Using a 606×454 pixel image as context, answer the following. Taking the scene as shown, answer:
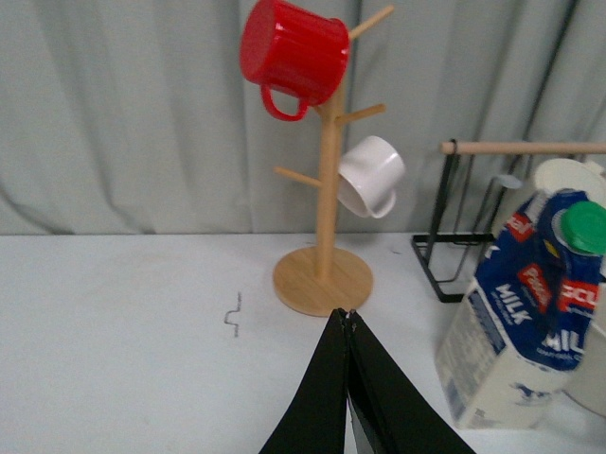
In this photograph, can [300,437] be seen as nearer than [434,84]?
Yes

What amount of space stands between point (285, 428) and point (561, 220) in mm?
235

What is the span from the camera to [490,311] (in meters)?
0.284

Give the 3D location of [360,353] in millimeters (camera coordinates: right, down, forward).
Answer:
(12, 25, 79)

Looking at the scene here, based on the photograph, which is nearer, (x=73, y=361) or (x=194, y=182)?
(x=73, y=361)

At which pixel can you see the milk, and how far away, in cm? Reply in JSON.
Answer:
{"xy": [527, 315], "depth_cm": 25.9}

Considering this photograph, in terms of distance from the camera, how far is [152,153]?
1.496 feet

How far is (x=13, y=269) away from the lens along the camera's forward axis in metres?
0.491

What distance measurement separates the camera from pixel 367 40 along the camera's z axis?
15.35 inches

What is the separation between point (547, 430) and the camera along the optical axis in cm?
31.9

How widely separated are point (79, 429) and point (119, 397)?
3.7 centimetres

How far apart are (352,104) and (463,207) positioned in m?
0.214

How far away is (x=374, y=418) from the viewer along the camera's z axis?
68mm

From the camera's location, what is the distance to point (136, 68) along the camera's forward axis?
1.293 ft

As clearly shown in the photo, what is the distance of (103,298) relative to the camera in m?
0.448

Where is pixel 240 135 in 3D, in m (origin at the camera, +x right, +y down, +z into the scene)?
(-0.076, -0.117, 0.455)

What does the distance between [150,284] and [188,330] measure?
3.94 inches
